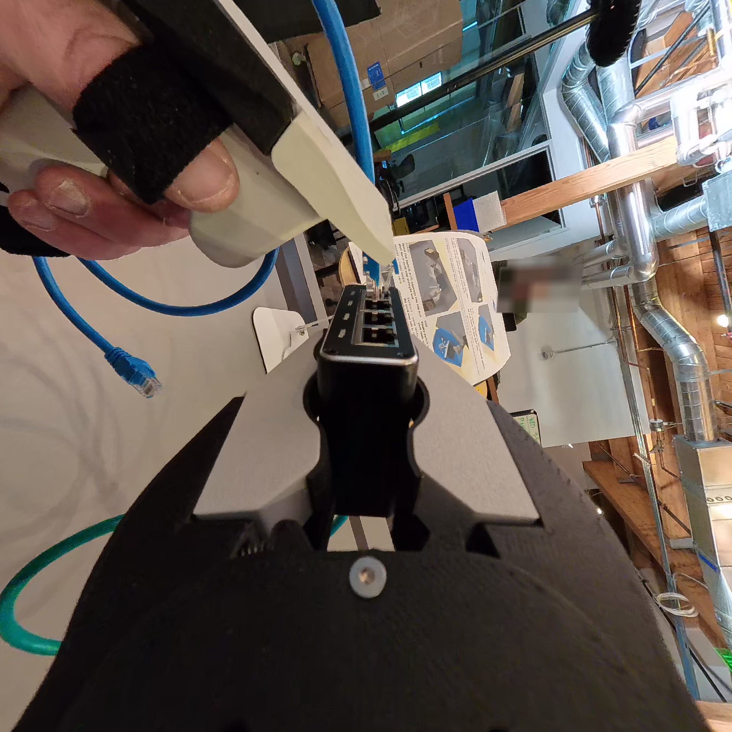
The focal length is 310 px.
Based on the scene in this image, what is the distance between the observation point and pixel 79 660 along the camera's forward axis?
44mm

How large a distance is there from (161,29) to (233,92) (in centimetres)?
1.6

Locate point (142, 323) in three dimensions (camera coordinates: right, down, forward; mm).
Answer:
(-228, -44, 313)

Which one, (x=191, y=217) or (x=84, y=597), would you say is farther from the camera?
(x=191, y=217)

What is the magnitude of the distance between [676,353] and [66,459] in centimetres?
382.5

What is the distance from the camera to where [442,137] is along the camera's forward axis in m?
4.213

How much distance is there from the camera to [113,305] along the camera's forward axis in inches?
11.46

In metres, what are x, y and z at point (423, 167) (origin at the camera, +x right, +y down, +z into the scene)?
(0.786, -2.714, 4.209)

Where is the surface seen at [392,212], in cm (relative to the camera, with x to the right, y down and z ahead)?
(20.4, -119.5, 239.7)

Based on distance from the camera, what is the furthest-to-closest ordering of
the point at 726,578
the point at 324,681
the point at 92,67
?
the point at 726,578, the point at 92,67, the point at 324,681

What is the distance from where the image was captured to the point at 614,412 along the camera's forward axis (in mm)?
4243

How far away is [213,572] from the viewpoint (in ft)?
0.164

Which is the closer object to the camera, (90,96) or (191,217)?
(90,96)

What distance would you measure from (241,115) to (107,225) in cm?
7.5

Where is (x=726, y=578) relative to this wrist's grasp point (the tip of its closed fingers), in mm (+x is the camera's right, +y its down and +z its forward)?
(3212, 1912, 2584)

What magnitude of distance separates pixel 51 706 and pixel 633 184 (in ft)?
11.520

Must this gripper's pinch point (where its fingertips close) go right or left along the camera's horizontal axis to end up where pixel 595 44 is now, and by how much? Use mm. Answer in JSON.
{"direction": "right", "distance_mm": 1066}

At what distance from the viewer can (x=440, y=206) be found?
404.9cm

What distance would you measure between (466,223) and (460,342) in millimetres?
1332

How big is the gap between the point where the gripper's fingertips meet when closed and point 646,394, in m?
4.789

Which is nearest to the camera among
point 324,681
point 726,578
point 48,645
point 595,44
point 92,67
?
point 324,681

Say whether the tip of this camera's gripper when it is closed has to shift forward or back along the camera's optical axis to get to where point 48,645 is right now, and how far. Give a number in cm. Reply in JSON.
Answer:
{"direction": "forward", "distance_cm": 3.2}

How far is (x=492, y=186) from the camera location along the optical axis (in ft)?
12.325

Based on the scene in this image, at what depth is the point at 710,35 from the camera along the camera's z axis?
232.0cm

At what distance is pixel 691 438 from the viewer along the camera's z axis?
2.756 metres

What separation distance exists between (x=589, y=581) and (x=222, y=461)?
0.077 m

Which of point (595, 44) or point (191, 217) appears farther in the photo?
point (595, 44)
